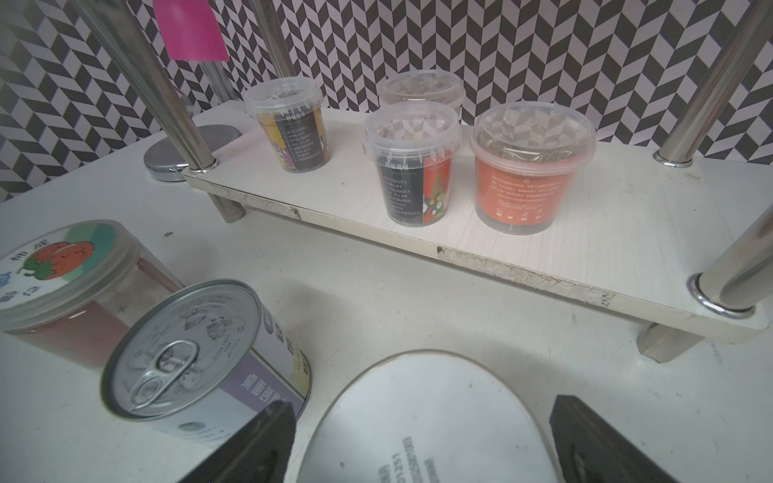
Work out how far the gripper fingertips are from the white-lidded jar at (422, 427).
I estimate 0.2 in.
